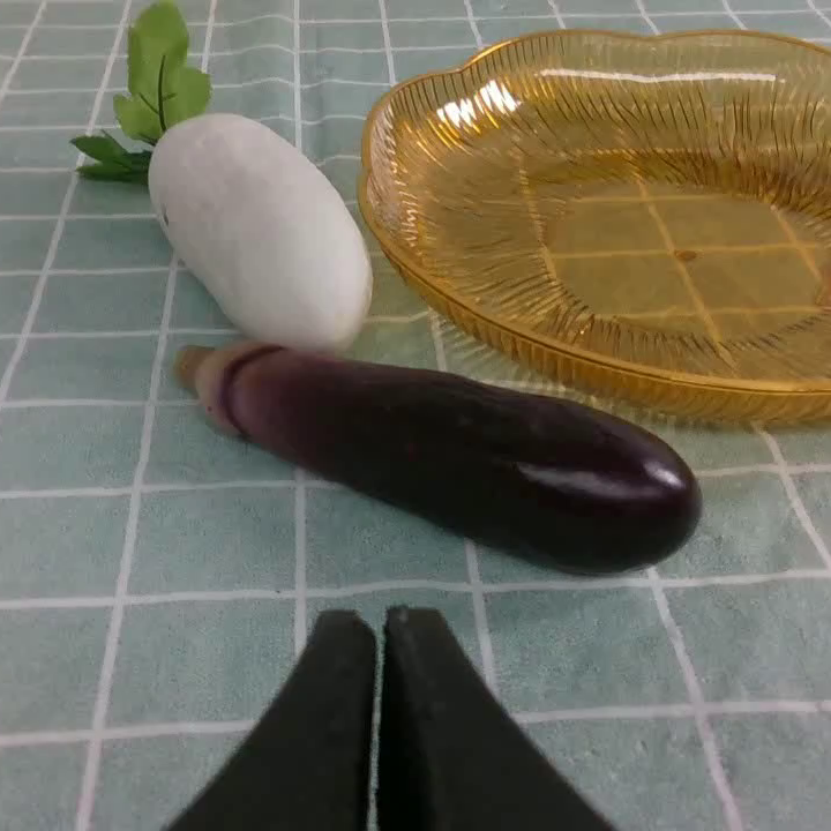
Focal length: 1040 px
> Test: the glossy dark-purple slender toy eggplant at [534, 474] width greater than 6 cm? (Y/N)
N
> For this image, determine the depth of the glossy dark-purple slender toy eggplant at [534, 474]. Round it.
approximately 10 in
